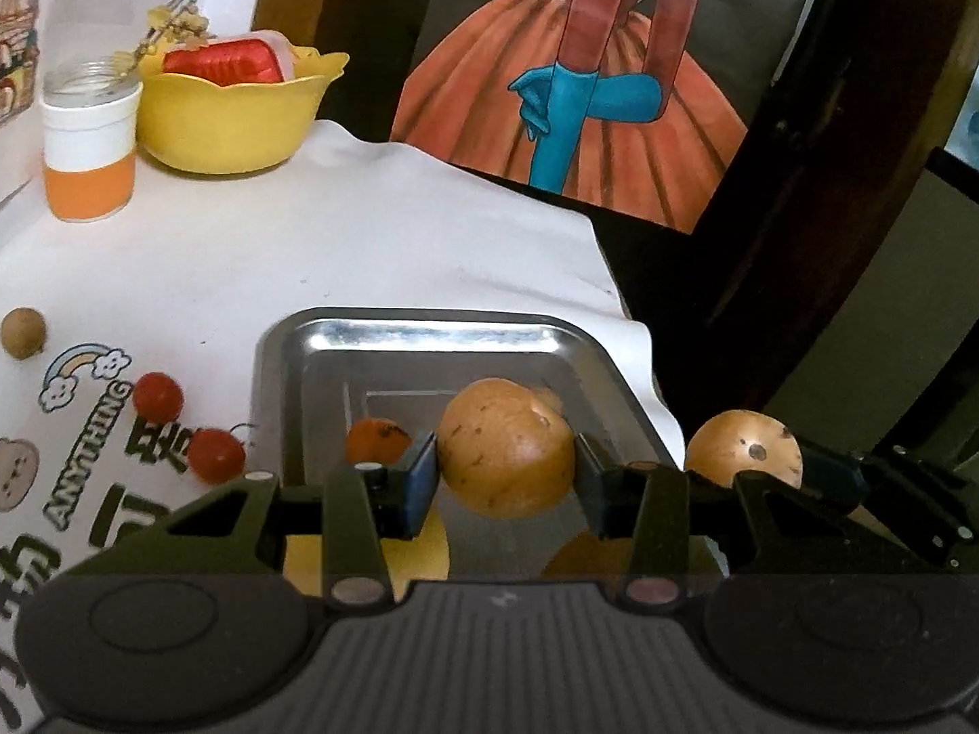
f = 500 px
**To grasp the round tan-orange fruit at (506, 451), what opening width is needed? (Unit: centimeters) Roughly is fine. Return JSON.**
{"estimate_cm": 4}

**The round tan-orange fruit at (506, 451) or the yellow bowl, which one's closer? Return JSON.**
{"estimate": "round tan-orange fruit"}

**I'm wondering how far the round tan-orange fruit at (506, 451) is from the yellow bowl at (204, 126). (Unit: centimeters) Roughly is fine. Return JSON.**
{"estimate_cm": 34}

